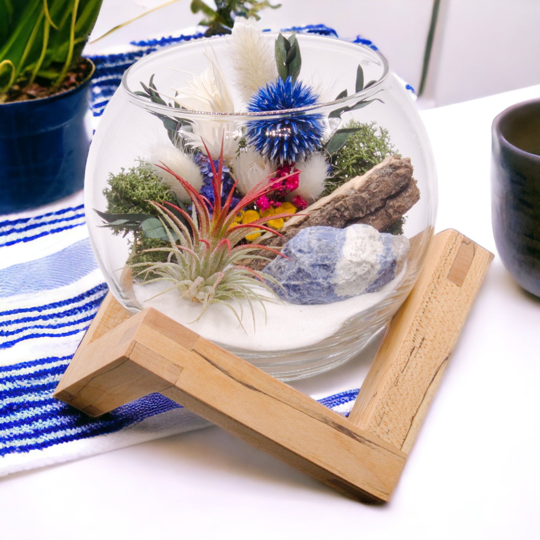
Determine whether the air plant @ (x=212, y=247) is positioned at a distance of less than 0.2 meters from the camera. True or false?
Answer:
False
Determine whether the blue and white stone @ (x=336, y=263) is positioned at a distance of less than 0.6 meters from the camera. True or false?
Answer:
True
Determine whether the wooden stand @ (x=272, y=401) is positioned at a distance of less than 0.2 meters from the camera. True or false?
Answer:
False
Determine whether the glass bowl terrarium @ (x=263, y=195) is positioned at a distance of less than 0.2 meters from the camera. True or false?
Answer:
False
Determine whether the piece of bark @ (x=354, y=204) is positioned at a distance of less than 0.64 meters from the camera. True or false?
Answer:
True
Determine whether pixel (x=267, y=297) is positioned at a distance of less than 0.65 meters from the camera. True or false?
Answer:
True
